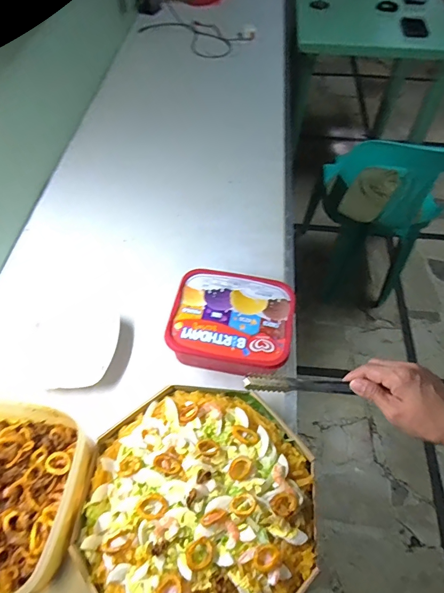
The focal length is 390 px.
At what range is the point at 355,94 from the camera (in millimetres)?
2510

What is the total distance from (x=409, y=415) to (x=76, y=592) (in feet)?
1.516

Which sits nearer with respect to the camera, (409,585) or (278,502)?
(278,502)

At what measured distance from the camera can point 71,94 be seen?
3.734 feet

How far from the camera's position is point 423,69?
7.263 ft

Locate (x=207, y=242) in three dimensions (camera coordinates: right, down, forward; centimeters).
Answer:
(-3.2, -11.7, 84.4)

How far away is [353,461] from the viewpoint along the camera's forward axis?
1.262m

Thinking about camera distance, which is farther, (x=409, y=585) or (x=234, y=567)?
(x=409, y=585)

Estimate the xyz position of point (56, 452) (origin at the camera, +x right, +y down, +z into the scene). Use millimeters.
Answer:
(-231, 217, 546)

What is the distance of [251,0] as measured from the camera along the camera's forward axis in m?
1.532

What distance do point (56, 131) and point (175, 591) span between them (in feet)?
3.626

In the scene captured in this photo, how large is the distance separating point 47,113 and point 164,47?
0.523 meters

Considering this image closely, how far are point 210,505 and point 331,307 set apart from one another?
1160 mm

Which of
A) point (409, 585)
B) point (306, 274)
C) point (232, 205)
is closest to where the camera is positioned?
point (232, 205)

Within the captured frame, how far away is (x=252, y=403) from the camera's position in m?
0.595

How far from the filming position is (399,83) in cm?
221.7

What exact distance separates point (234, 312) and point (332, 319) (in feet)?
3.212

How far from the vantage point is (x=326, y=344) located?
145.8cm

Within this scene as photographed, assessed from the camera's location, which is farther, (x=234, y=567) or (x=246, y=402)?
(x=246, y=402)

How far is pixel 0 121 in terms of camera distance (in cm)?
92.9

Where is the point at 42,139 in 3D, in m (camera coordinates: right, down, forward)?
(-0.482, -0.420, 1.052)

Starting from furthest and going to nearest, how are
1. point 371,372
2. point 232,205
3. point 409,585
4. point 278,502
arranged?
point 409,585
point 232,205
point 278,502
point 371,372

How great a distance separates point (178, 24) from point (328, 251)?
1014 millimetres
